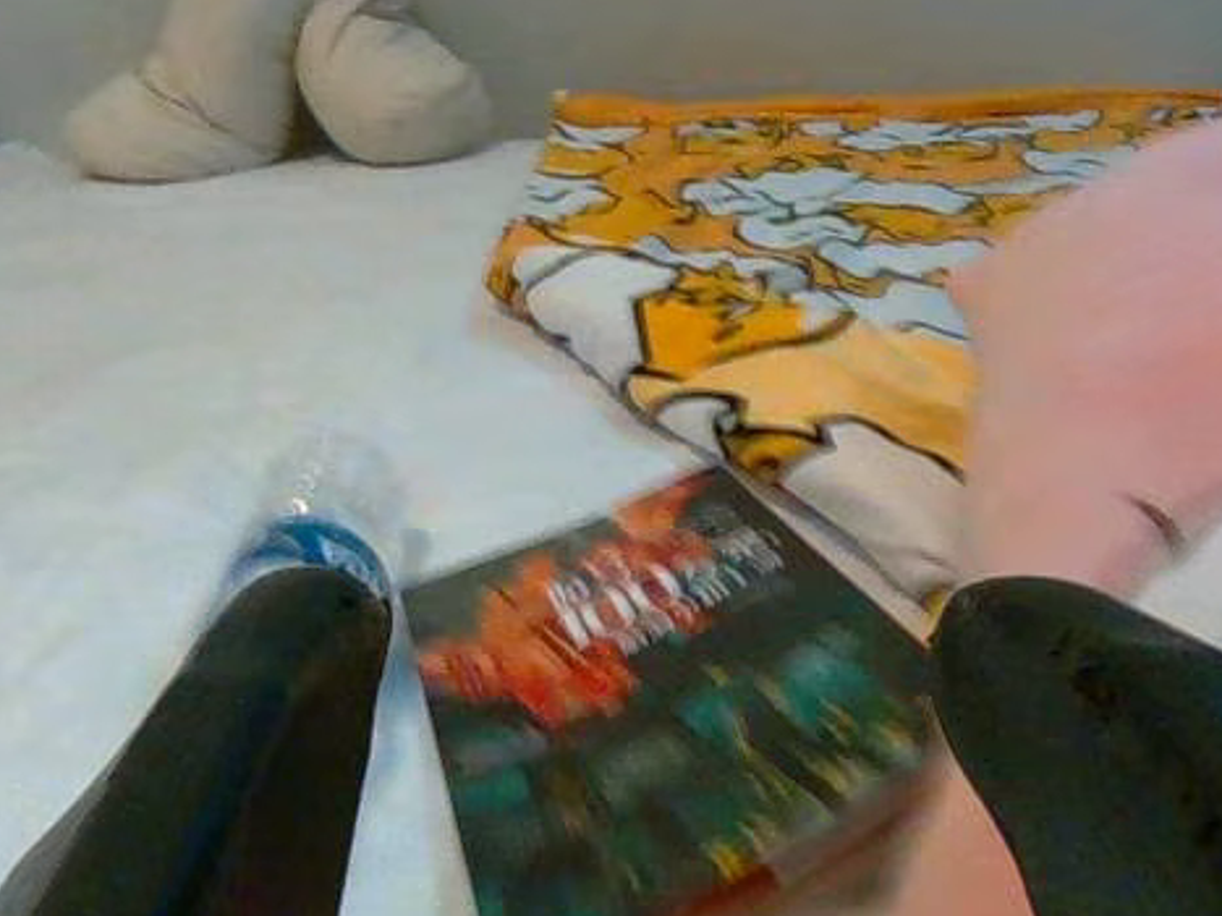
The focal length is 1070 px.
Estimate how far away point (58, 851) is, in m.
0.063
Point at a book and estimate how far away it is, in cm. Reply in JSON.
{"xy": [652, 726], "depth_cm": 31.4}
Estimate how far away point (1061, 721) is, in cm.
8.2
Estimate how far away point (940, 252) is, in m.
0.728
